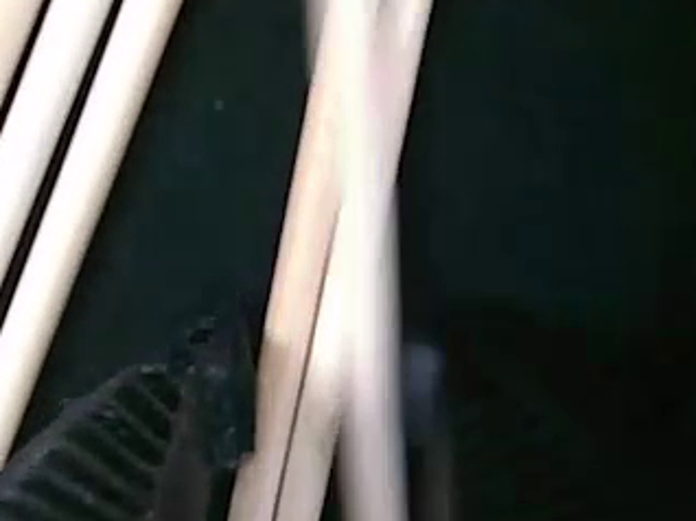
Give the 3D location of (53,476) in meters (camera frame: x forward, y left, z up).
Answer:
(0.103, 0.030, -0.022)

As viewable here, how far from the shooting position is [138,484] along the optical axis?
4.04 inches

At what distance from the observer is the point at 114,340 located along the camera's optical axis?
0.146 meters

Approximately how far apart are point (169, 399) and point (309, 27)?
5.3cm

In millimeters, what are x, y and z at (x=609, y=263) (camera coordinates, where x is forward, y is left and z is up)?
(137, -36, 0)

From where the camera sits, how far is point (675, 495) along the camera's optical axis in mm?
147

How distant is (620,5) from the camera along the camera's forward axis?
5.00 inches

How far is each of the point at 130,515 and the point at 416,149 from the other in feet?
0.195

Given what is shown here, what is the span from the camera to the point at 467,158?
0.432 ft

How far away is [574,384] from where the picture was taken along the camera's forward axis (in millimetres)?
142

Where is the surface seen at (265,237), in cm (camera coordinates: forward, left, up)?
(14.0, 1.2, 0.3)

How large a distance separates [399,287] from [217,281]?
2.7 cm

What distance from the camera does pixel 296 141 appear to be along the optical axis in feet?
0.452

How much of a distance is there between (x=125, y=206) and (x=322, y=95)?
0.106 feet

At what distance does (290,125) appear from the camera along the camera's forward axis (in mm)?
137

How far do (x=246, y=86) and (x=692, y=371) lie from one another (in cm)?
7.4

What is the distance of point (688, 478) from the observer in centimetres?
14.6
